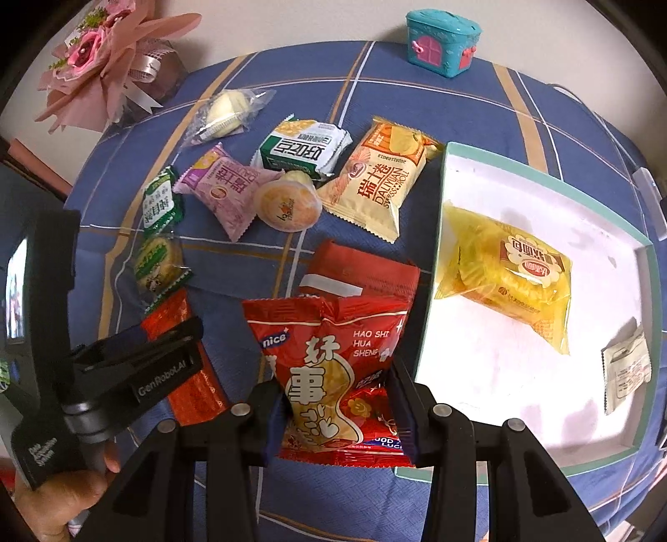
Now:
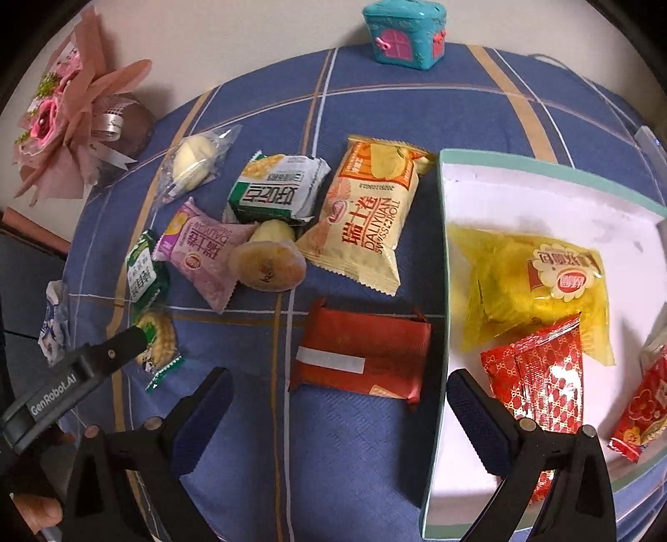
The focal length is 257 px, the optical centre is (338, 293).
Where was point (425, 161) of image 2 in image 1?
[434, 148]
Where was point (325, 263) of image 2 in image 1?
[338, 211]
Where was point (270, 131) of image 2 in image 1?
[302, 101]
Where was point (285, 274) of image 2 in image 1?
[301, 215]
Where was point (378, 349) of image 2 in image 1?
[375, 282]
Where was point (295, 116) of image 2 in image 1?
[326, 93]
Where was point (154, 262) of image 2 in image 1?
[174, 193]
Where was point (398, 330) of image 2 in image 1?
[393, 270]
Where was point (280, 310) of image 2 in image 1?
[289, 247]
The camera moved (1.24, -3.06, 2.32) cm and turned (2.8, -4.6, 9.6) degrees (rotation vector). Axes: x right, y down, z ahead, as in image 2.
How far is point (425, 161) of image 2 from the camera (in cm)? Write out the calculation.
Same point in image 1: (434, 148)
Lens distortion: too large to triangulate
Depth ~ 13.9 cm
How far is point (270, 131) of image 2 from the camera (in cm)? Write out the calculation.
Same point in image 1: (302, 101)
Lens distortion: too large to triangulate
Depth ~ 20.9 cm
